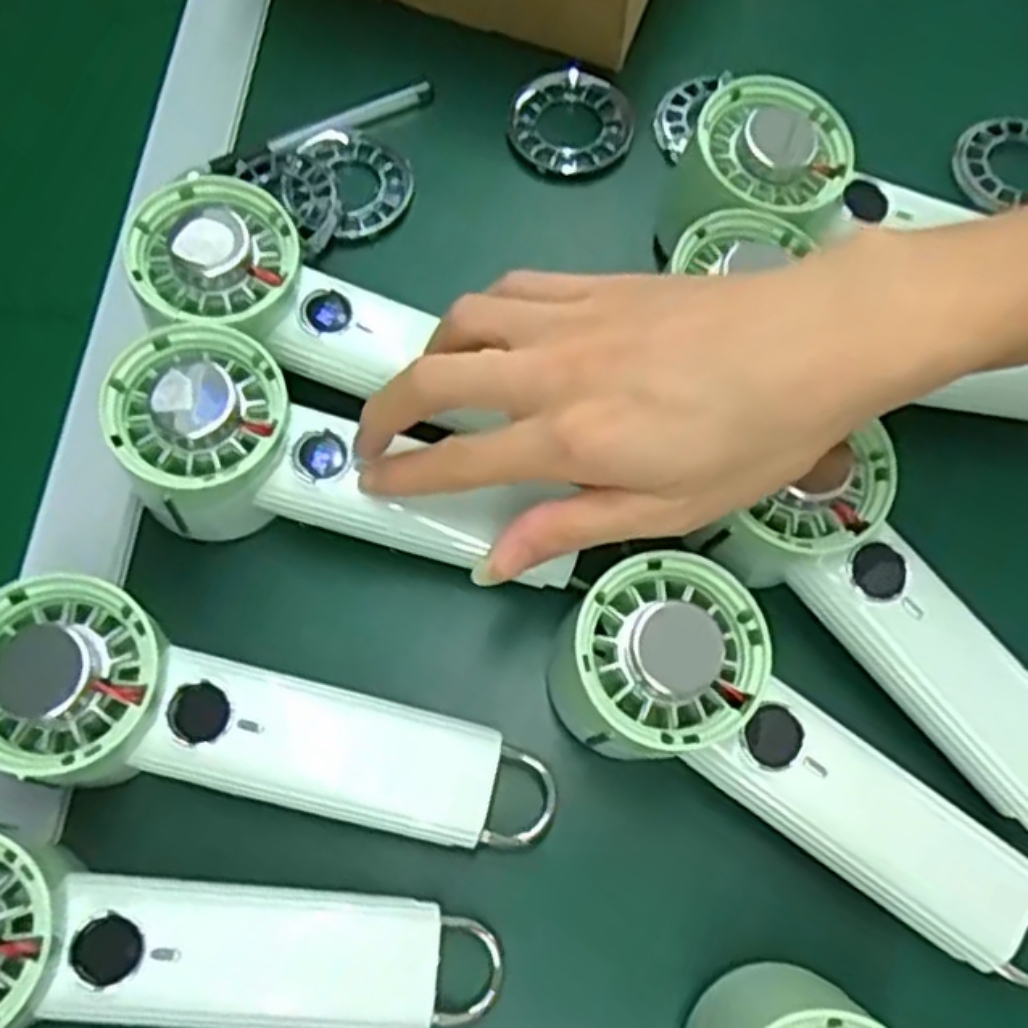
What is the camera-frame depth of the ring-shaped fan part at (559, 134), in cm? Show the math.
Edge pixels: (508, 123), (633, 123)
True size across the view ~ 6.0 cm
Apparent size = 633 - 508 = 125 px
Focal length ~ 970 px
Depth = focal length * true size / apparent size = 970 * 6.0 / 125 = 46.6 cm
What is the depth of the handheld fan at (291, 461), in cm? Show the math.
Edge pixels: (104, 382), (478, 562)
True size across the view ~ 15.4 cm
Apparent size = sqrt((478 - 104)**2 + (562 - 382)**2) = 415 px
Depth = focal length * true size / apparent size = 970 * 15.4 / 415 = 36.0 cm
